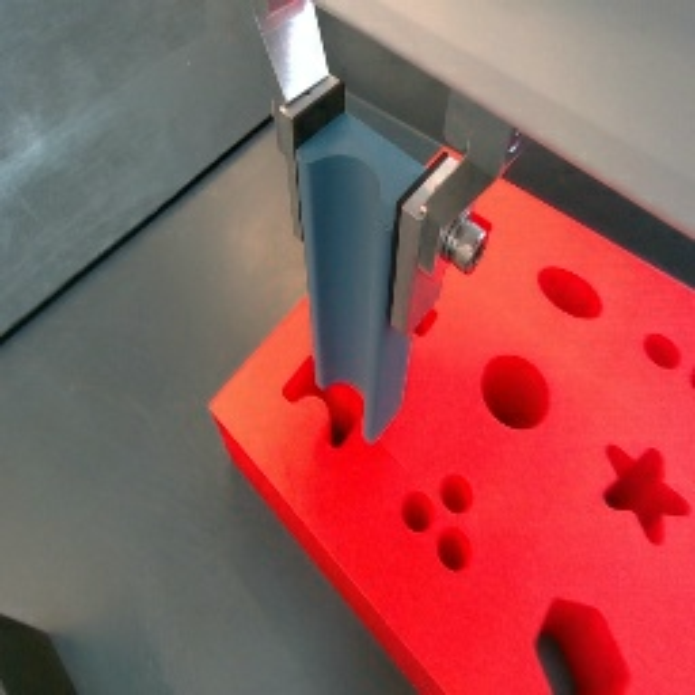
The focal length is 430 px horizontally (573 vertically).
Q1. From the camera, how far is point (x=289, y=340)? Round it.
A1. 10 inches

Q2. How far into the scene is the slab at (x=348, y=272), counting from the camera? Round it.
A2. 6 inches

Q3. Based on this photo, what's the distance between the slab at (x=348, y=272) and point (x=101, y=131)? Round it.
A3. 12 inches

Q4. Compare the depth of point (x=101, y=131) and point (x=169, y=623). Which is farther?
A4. point (x=101, y=131)

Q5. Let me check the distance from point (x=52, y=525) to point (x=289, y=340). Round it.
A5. 7 inches

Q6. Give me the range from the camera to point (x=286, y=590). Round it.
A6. 9 inches

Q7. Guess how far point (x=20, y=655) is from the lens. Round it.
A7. 7 inches

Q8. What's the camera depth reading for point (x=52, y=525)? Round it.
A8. 10 inches

